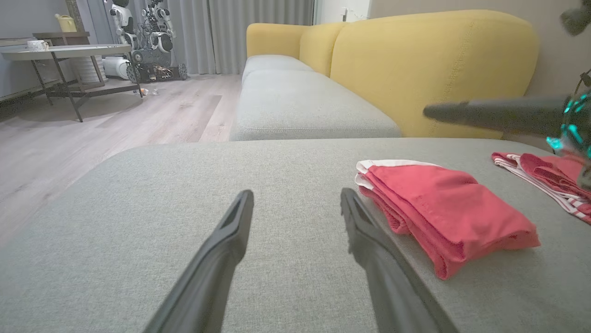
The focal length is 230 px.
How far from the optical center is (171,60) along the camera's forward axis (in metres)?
3.015

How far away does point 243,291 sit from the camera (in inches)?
8.14

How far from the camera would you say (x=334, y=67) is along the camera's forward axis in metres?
1.503

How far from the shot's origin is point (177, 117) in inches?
66.44

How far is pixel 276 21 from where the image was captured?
126.51 inches

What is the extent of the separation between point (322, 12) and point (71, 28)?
2705 mm

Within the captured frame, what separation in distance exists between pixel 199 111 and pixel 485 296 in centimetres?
201.3

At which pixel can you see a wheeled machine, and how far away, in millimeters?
(153, 51), 2749 millimeters

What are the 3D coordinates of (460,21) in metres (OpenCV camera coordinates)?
(0.463, -0.436, 0.607)

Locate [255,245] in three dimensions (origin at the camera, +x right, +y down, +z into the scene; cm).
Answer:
(-4.3, 7.5, 24.5)

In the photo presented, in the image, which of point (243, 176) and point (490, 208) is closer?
point (490, 208)

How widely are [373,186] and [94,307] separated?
0.299 m

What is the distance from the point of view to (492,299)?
212 millimetres

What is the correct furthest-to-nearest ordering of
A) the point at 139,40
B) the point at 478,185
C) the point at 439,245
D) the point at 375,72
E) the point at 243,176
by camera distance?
the point at 139,40
the point at 375,72
the point at 243,176
the point at 478,185
the point at 439,245

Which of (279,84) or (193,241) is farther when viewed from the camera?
(279,84)

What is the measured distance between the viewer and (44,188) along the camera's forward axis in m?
0.906

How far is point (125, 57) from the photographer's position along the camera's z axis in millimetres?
2624

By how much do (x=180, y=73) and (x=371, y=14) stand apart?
2429 millimetres
